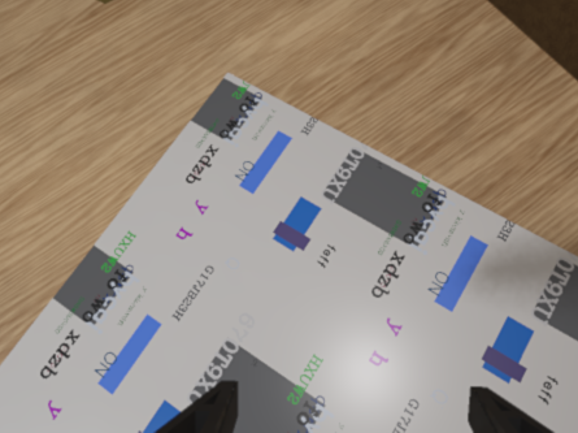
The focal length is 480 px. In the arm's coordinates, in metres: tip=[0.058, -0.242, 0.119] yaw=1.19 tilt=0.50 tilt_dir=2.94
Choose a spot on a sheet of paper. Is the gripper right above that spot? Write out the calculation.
Sheet of paper: pixel (344, 304)
Where the gripper would land: (360, 388)
Offset right in the image ≈ -0.007 m
Offset up in the image ≈ 0.036 m
Image right, in the arm's axes = (cos(yaw), sin(yaw)) = (cos(1.19), sin(1.19)) = (0.372, 0.928)
Image up, in the arm's axes = (-sin(yaw), cos(yaw)) = (-0.928, 0.372)
Move = offset right × image right + offset up × image up = -0.007 × (0.372, 0.928) + 0.036 × (-0.928, 0.372) = (-0.036, 0.007) m
Goal = tip + move = (0.058, -0.242) + (-0.036, 0.007) = (0.022, -0.235) m
Length of the move = √((-0.036)² + 0.007²) = 0.037 m
Lined up (within 0.02 m)? 0.037 ≥ 0.02, so no
